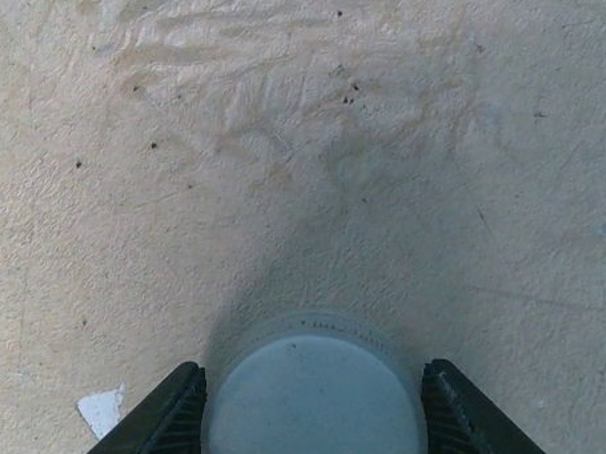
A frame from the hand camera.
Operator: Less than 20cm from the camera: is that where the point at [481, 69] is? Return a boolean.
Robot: True
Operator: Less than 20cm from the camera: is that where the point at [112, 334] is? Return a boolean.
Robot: True
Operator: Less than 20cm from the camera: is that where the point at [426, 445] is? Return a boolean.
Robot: True
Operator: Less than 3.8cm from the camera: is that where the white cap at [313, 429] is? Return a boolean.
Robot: False
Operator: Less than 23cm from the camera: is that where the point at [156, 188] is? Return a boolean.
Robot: True
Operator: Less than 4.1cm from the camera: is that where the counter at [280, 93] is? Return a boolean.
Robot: False
